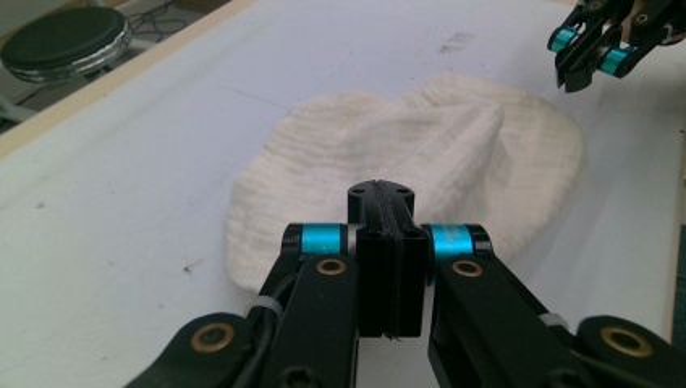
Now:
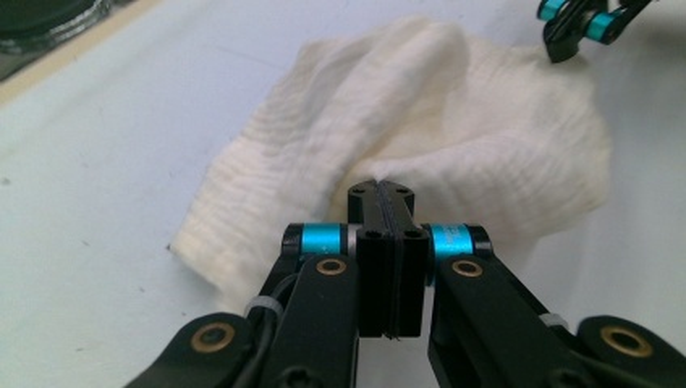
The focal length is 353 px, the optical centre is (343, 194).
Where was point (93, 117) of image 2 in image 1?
[119, 148]
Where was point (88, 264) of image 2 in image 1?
[112, 282]
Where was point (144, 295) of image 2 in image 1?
[163, 311]
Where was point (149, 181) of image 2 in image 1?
[169, 209]
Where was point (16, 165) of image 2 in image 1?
[50, 191]
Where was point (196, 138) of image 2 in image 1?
[213, 171]
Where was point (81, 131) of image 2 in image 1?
[109, 161]
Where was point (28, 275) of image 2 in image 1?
[58, 291]
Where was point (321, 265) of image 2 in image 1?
on the gripper
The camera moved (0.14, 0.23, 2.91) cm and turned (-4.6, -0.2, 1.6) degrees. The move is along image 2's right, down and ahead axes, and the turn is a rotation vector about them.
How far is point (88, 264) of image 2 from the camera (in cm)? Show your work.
In image 1: (112, 282)
Lens distortion: small
Corrected for the turn = (112, 282) rotated by (4.6, 0.2, -1.6) degrees = (120, 258)
Shift in x = 120 - 88 = 32 px
Pixels from centre = 120 - 343 = -223 px
Depth = (focal length × move right - pixels from centre × move ahead) / shift = (353 × 0.14 - (-223) × 2.91) / 32 = (49.42 - (-648.93)) / 32 = 698.35 / 32 = 21.8 cm
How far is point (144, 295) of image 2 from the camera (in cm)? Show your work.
In image 1: (163, 311)
Lens distortion: small
Corrected for the turn = (163, 311) rotated by (4.6, 0.2, -1.6) degrees = (172, 285)
Shift in x = 172 - 144 = 28 px
Pixels from centre = 172 - 343 = -171 px
Depth = (focal length × move right - pixels from centre × move ahead) / shift = (353 × 0.14 - (-171) × 2.91) / 28 = (49.42 - (-497.61)) / 28 = 547.03 / 28 = 19.5 cm
